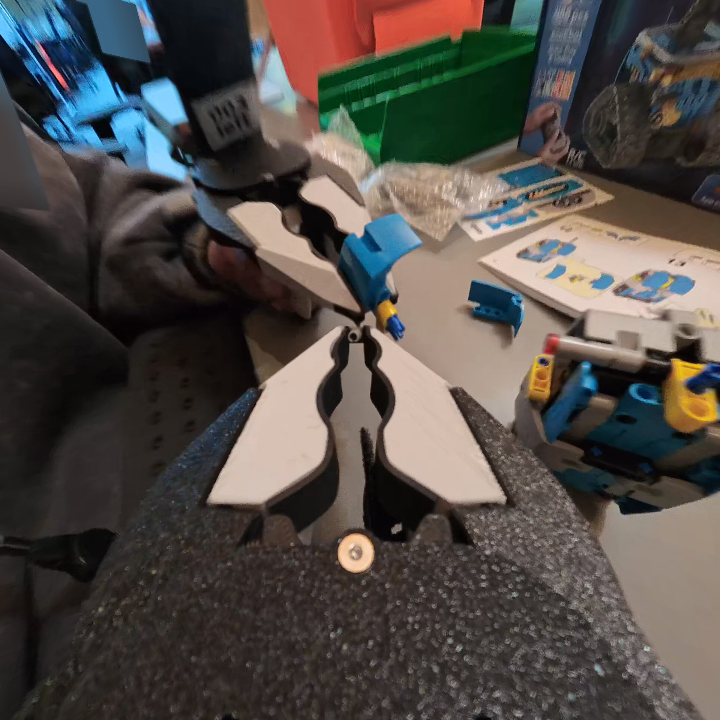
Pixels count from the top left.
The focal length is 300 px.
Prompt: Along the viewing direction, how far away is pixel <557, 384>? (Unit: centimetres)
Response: The depth is 12.8 cm.

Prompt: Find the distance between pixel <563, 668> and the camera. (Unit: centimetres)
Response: The depth is 4.0 cm.

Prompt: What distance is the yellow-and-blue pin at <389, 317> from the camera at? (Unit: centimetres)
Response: Maybe 14.0 cm.

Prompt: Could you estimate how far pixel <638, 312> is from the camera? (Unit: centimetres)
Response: Estimated at 22.1 cm.

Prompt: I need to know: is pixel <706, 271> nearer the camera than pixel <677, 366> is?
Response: no

